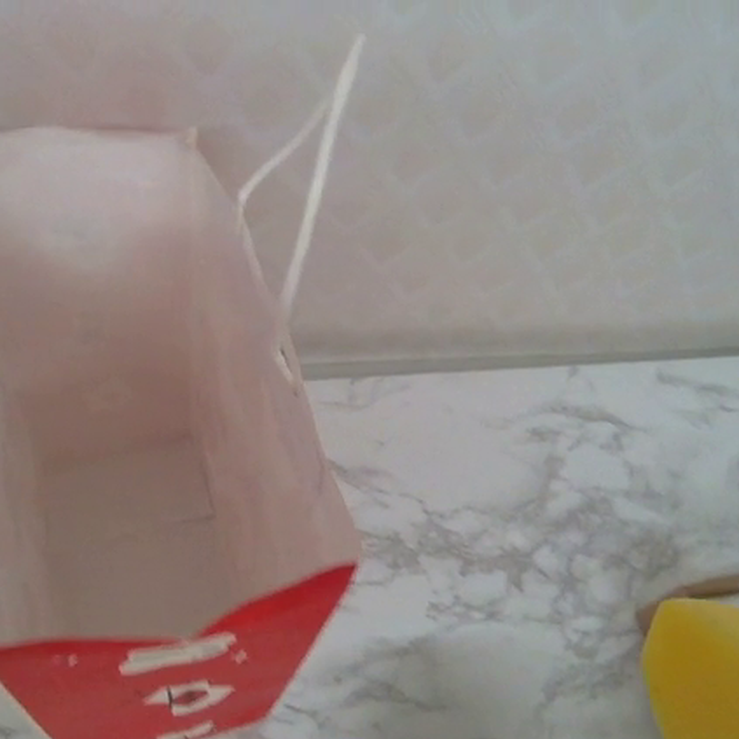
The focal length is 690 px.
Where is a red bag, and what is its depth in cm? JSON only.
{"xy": [116, 453], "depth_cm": 49.7}
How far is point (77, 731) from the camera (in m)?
0.28
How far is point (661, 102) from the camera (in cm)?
40.9
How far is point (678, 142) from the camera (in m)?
0.44
